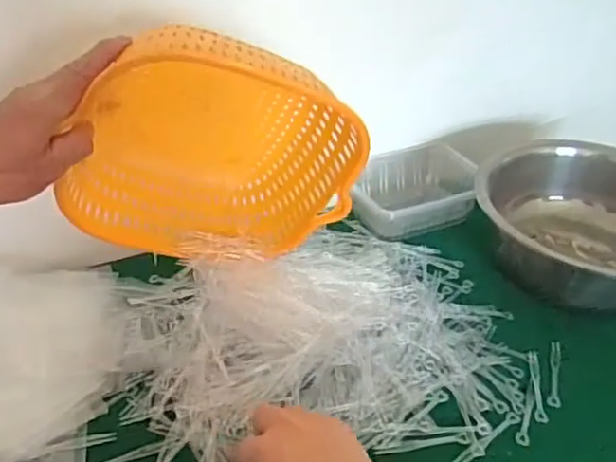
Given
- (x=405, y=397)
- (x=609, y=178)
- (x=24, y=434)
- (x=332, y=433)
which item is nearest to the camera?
(x=332, y=433)

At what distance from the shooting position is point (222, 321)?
579mm

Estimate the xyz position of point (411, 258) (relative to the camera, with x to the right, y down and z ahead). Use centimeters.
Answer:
(12.2, 3.2, 73.7)

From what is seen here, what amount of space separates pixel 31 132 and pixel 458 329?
0.433 meters

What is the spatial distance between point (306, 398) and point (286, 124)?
0.248 m

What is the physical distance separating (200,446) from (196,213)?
0.706 feet

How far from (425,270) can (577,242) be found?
0.675 feet

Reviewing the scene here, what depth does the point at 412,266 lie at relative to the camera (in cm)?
72.4

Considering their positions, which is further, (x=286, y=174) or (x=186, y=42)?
(x=286, y=174)

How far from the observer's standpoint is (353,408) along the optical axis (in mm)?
550

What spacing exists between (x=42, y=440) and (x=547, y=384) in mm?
447

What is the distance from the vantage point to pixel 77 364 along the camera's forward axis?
0.569 meters

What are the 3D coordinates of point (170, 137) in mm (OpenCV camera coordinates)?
(-127, -86, 580)

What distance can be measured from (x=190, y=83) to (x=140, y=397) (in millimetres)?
279

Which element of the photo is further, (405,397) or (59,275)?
(59,275)

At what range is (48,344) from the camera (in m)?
0.577

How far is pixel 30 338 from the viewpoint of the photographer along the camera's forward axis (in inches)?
22.66

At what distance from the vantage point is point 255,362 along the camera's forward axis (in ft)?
1.838

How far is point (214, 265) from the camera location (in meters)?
0.585

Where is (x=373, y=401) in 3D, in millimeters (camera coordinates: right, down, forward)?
(59, 151, 557)

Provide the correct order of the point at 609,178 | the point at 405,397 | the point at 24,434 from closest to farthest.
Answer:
the point at 24,434 < the point at 405,397 < the point at 609,178

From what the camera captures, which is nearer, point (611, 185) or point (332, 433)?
point (332, 433)

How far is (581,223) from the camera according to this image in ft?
2.621
